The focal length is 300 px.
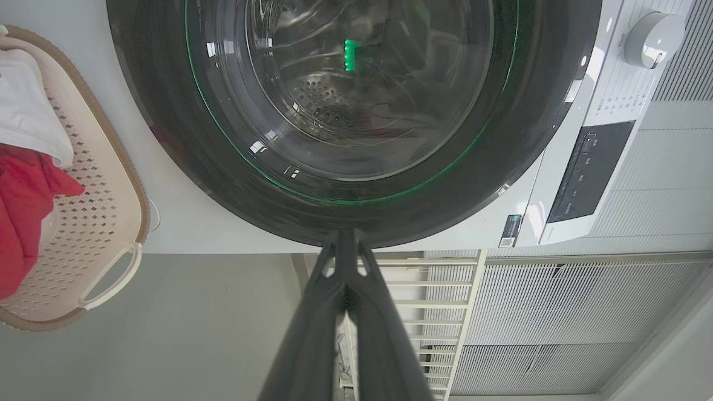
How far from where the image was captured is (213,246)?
54.2cm

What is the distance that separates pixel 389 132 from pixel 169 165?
0.359m

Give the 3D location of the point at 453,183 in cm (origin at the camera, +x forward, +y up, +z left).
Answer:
(40.5, 2.3, -13.4)

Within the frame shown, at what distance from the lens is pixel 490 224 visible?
1.617 ft

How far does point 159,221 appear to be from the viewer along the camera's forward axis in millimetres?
520

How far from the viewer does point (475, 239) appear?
507 mm

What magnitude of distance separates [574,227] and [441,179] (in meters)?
0.297

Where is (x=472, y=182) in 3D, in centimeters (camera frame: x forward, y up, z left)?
(39.8, 2.4, -15.7)

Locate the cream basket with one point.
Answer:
(134, 178)

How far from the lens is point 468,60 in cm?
37.2

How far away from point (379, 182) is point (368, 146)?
0.061 meters

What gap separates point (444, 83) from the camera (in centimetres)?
39.3

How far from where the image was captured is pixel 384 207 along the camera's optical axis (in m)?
0.428

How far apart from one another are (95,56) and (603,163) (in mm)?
773

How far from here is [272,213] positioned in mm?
435
